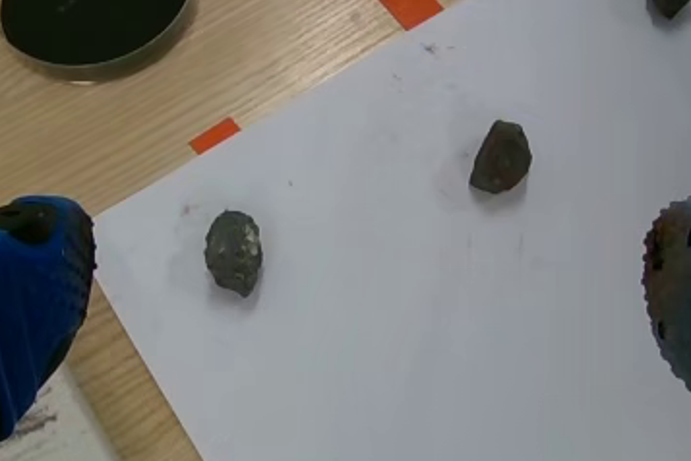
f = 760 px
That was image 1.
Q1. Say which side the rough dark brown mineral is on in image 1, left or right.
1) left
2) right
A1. 1)

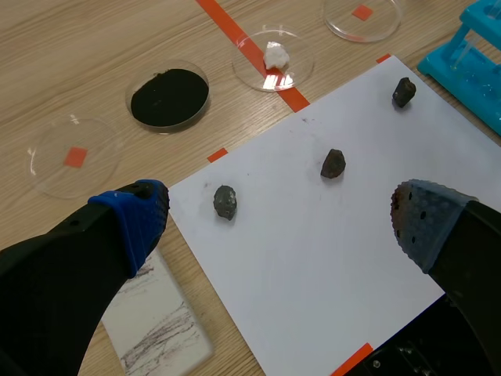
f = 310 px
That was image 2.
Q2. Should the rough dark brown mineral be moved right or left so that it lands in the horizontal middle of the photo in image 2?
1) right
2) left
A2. 2)

